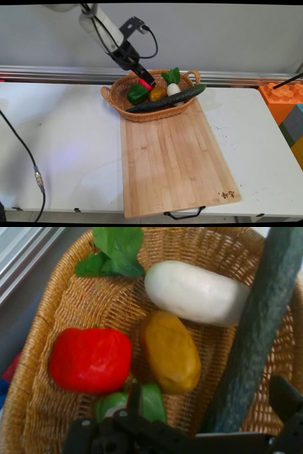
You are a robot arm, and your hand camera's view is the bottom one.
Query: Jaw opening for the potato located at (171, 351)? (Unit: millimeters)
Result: Approx. 49 millimeters.
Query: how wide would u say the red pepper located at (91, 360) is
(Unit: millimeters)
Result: Approx. 77 millimeters.
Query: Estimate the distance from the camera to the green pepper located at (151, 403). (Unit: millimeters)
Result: Approx. 267 millimeters.
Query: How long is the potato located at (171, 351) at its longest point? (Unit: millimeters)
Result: Approx. 91 millimeters.
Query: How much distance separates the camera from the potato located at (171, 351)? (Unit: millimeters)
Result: Approx. 276 millimeters.
